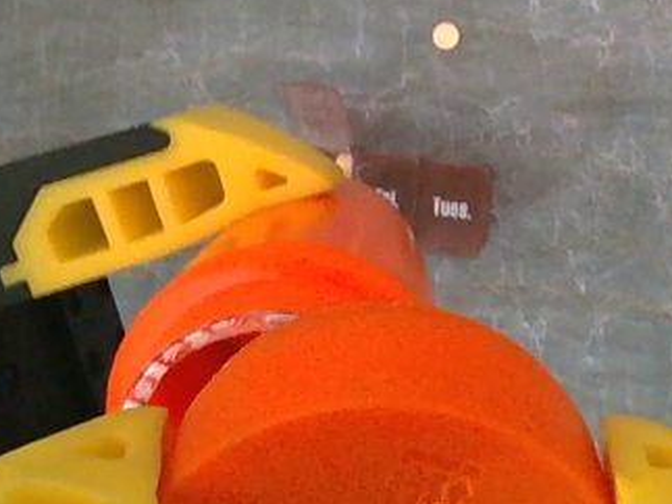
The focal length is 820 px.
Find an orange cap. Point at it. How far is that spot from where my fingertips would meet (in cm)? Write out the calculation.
Where the fingertips would meet: at (411, 457), depth ~ 9.3 cm
Orange cap: at (383, 486), depth ~ 7.1 cm
Ahead = object depth - fingertip depth = 7.1 - 9.3 = -2.2 cm
Right of the fingertips ~ -0.2 cm
Down from the fingertips ~ -0.6 cm
Total distance = sqrt(ahead**2 + right**2 + down**2) = sqrt((-2.2)**2 + (-0.2)**2 + (-0.6)**2) = 2.3 cm
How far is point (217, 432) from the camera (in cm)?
7.3
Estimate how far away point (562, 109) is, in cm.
34.6
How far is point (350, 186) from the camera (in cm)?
18.2
